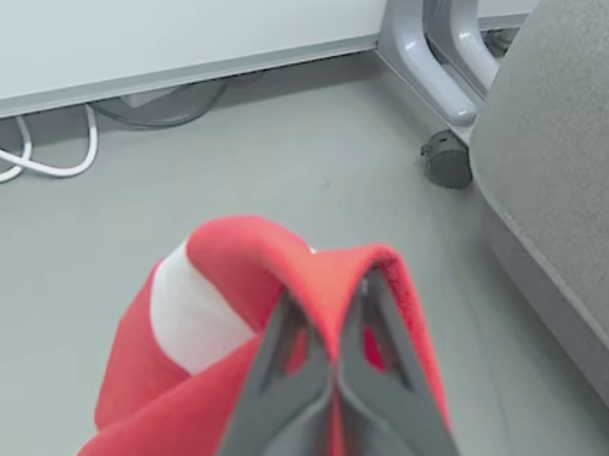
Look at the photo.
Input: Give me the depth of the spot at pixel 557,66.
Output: 0.479 metres
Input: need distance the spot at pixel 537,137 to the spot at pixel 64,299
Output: 0.405 metres
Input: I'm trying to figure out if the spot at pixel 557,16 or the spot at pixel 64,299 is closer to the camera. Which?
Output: the spot at pixel 557,16
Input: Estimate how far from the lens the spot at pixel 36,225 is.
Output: 0.655 metres
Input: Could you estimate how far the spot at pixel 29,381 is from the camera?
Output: 0.551 metres
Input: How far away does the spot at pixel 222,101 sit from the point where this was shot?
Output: 0.803 metres
